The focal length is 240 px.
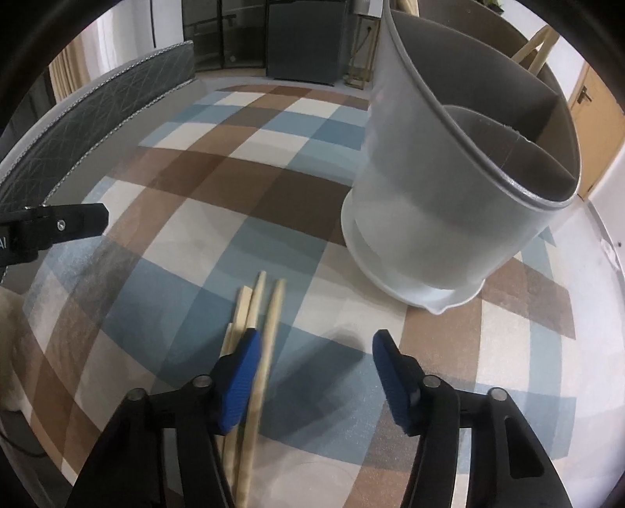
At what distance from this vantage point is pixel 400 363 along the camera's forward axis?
8.6 cm

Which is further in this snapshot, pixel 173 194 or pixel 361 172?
pixel 173 194

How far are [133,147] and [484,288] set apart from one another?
421mm

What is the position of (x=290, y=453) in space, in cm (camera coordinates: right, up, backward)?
(-1.5, -9.3, -9.7)

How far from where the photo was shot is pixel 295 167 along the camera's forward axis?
201 mm

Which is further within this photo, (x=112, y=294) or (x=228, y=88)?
(x=228, y=88)

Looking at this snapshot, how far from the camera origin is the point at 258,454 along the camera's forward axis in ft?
0.310

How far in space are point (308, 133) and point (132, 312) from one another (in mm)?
241

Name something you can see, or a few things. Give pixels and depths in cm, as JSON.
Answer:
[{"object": "grey divided utensil holder", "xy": [441, 203], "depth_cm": 7.5}]

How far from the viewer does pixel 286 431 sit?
0.338ft

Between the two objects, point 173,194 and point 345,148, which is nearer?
point 173,194

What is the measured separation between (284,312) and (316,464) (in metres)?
0.088

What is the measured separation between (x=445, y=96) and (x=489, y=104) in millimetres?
26

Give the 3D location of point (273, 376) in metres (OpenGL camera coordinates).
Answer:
(-0.024, -0.056, -0.117)

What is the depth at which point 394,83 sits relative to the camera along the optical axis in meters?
0.061

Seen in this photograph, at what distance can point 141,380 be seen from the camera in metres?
0.104

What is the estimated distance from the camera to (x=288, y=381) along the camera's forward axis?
11.7cm

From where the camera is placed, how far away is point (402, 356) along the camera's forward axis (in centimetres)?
9.0
